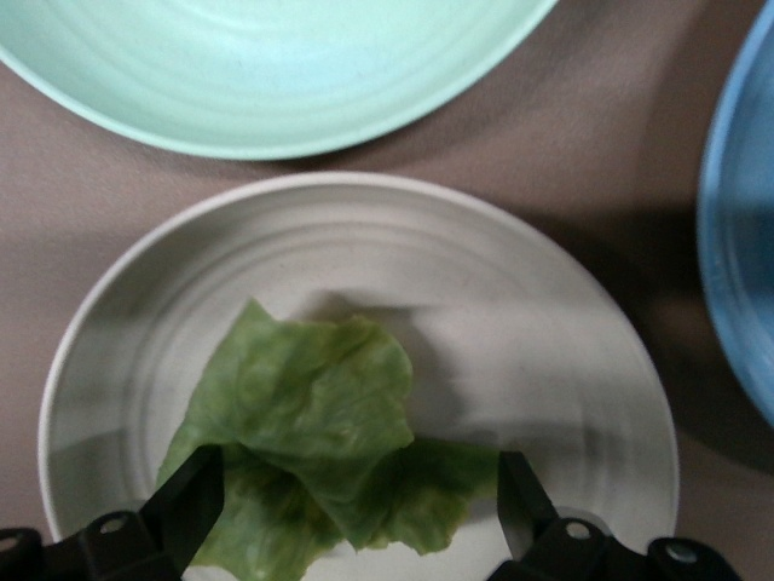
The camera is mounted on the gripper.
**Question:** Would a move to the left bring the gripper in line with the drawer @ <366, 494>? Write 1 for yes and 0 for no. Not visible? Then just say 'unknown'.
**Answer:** unknown

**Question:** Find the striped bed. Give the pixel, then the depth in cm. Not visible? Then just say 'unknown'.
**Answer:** unknown

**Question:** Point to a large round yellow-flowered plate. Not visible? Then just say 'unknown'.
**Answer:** unknown

